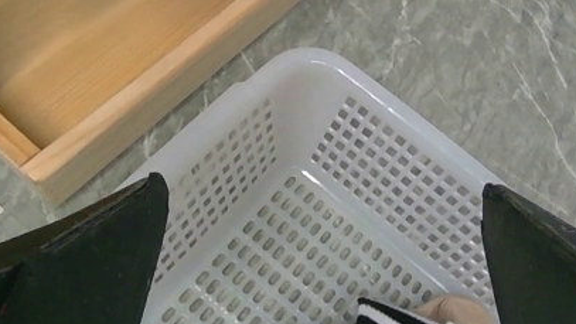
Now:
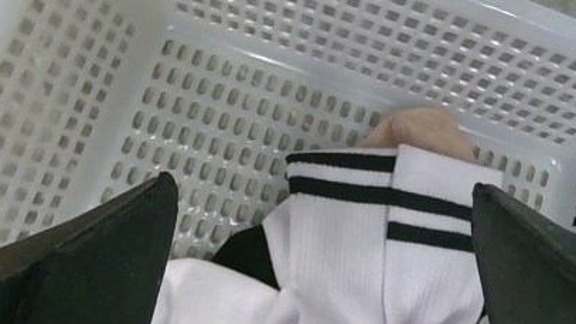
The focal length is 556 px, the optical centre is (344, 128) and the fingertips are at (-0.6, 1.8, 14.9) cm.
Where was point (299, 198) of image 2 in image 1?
out of view
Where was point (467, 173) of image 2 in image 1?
out of view
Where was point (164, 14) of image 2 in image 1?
[298, 158]
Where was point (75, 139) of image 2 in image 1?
[206, 224]
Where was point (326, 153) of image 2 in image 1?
[388, 307]
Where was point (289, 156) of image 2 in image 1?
[360, 298]
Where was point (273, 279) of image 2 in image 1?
out of view
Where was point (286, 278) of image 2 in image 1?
out of view
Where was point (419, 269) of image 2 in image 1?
out of view
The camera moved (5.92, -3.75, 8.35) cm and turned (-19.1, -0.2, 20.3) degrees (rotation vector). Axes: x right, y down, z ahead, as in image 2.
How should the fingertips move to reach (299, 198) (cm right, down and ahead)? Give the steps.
Same point in image 1: out of view, so can't triangulate
Depth by eye ≈ 28.8 cm
Right of the camera = (x - centre x) × depth / focal length = (299 - 344) × 28.8 / 556 = -2.3 cm
Down from the camera = (y - centre y) × depth / focal length = (198 - 128) × 28.8 / 556 = 3.6 cm
From the fingertips = (right, down, depth) - fingertips = (-2.3, 3.6, 28.8) - (-0.6, 1.8, 14.9) = (-1.7, 1.8, 13.9) cm
Is that point where the fingertips would close? no
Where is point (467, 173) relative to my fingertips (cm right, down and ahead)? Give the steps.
Same point in image 1: out of view, so can't triangulate
Depth by eye ≈ 31.7 cm
Right of the camera = (x - centre x) × depth / focal length = (467 - 344) × 31.7 / 556 = 7.0 cm
Down from the camera = (y - centre y) × depth / focal length = (173 - 128) × 31.7 / 556 = 2.6 cm
From the fingertips = (right, down, depth) - fingertips = (7.0, 2.6, 31.7) - (-0.6, 1.8, 14.9) = (7.6, 0.8, 16.8) cm
Is that point where the fingertips would close? no
